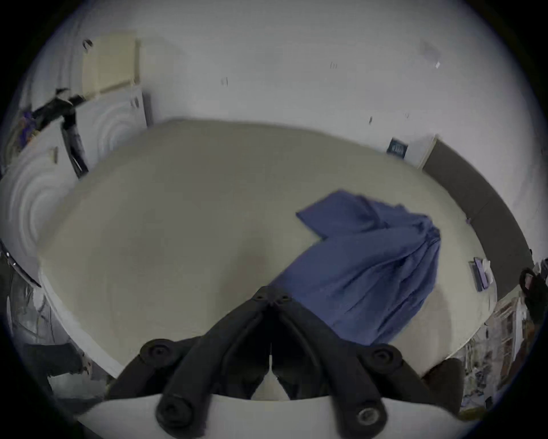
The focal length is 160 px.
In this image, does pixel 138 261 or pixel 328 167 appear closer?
pixel 138 261

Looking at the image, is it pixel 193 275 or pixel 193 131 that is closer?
pixel 193 275

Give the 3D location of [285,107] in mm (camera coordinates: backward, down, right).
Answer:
(-833, -690, 68)

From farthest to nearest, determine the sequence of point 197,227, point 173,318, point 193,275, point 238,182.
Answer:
point 238,182 → point 197,227 → point 193,275 → point 173,318

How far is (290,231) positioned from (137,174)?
499mm

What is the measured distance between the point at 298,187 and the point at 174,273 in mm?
346

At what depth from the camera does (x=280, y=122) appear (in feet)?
2.97

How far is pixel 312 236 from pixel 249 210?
141 millimetres

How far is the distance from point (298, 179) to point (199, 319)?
408 millimetres

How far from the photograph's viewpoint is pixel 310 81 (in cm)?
70.1

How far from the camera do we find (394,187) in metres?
0.53

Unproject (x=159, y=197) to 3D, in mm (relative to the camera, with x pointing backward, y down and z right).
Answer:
(-330, -54, -279)

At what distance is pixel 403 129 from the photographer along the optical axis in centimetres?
78.6

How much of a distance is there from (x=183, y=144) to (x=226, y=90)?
0.55 metres

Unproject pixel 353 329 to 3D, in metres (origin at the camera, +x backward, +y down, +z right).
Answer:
(-0.184, 0.161, 0.116)

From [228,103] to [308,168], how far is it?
30.26 inches

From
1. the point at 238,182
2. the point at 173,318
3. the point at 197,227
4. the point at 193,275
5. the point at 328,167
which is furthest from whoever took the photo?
the point at 328,167

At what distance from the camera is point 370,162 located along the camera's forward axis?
67.0cm

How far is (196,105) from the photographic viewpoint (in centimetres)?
82.6

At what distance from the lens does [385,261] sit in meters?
0.26

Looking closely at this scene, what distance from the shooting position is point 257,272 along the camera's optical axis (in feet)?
0.81

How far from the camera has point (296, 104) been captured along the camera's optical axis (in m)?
0.81

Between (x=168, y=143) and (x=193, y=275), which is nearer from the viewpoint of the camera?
(x=193, y=275)
